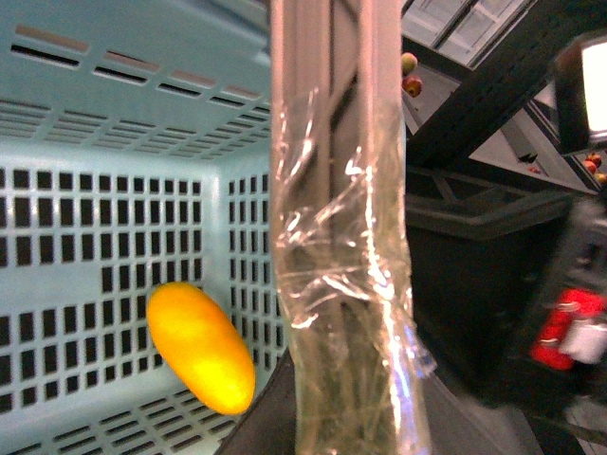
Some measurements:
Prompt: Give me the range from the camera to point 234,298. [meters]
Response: The z-distance from the camera to point 234,298 is 0.346 m.

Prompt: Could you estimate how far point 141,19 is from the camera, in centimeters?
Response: The camera is separated from point 141,19 by 13.3 cm.

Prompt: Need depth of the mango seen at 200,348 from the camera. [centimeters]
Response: The z-distance from the camera to the mango seen at 200,348 is 27.8 cm.

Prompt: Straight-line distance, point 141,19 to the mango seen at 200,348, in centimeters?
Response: The distance from point 141,19 to the mango seen at 200,348 is 21.7 cm.

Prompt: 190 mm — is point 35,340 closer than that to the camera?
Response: No

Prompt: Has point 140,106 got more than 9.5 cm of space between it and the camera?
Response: Yes

